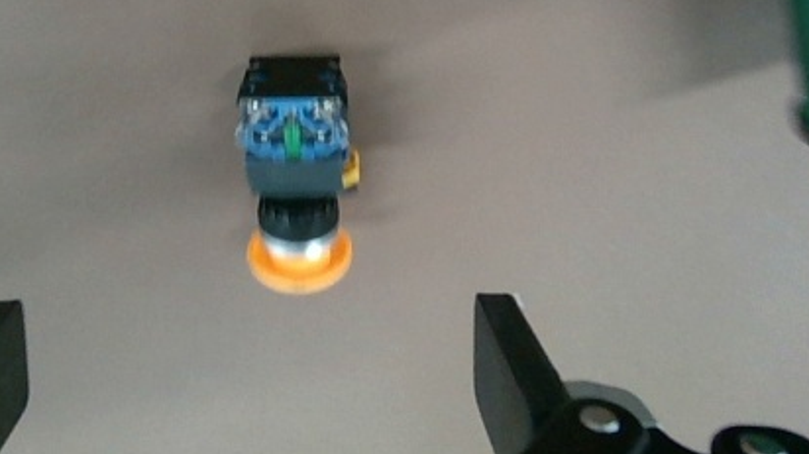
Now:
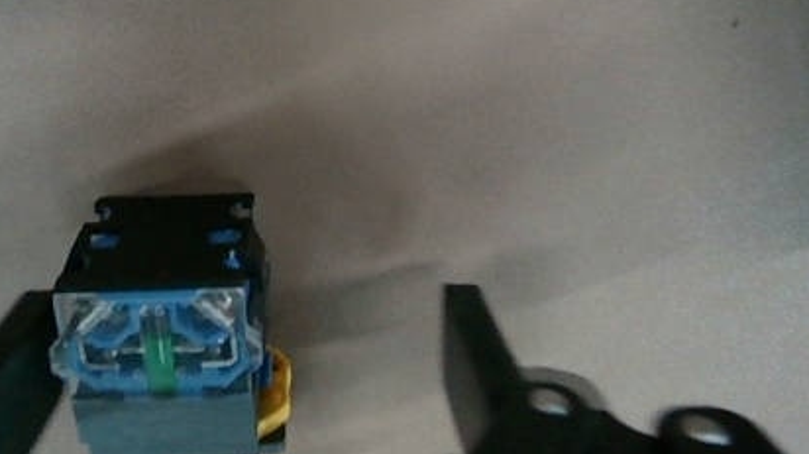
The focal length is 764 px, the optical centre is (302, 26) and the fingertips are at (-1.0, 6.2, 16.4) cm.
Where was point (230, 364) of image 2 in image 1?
[330, 144]
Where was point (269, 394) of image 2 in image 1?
[347, 165]
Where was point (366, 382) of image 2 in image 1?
[398, 173]
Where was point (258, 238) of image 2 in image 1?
[343, 80]
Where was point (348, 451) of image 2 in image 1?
[386, 213]
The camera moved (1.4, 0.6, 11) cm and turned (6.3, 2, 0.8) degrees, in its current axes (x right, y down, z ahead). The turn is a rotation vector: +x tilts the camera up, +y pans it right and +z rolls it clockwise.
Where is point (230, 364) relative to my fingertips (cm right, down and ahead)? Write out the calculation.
In image 1: (330, 144)
Lens distortion: small
Without the rotation = (330, 144) rotated by (-6.3, -2, -0.8) degrees = (306, 232)
Parallax in y = 232 - 364 = -132 px
Pixels from centre = 232 - 26 = 206 px
Depth = (focal length · move down - pixels from centre · move ahead) / parallax = (764 · 0.6 - 206 · 11) / (-132) = (458.4 - 2266) / (-132) = -1807.6 / (-132) = 13.7 cm
Right of the camera = (x - centre x) · depth / focal length = (230 - 302) · 13.7 / 764 = -1.3 cm
Down from the camera = (y - centre y) · depth / focal length = (364 - 26) · 13.7 / 764 = 6.1 cm
Offset = (right, down, depth) - fingertips = (-1.3, 6.1, 13.7) - (-1.0, 6.2, 16.4) = (-0.3, -0.1, -2.7) cm
Would the fingertips close on that exact spot? maybe
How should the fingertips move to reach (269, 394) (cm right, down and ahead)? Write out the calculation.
In image 1: (347, 165)
Lens distortion: small
Without the rotation = (347, 165) rotated by (-6.3, -2, -0.8) degrees = (324, 253)
Parallax in y = 253 - 394 = -141 px
Pixels from centre = 253 - 26 = 227 px
Depth = (focal length · move down - pixels from centre · move ahead) / parallax = (764 · 0.6 - 227 · 11) / (-141) = (458.4 - 2497) / (-141) = -2038.6 / (-141) = 14.5 cm
Right of the camera = (x - centre x) · depth / focal length = (269 - 302) · 14.5 / 764 = -0.6 cm
Down from the camera = (y - centre y) · depth / focal length = (394 - 26) · 14.5 / 764 = 7.0 cm
Offset = (right, down, depth) - fingertips = (-0.6, 7.0, 14.5) - (-1.0, 6.2, 16.4) = (0.4, 0.8, -1.9) cm
Would the fingertips close on that exact spot? yes
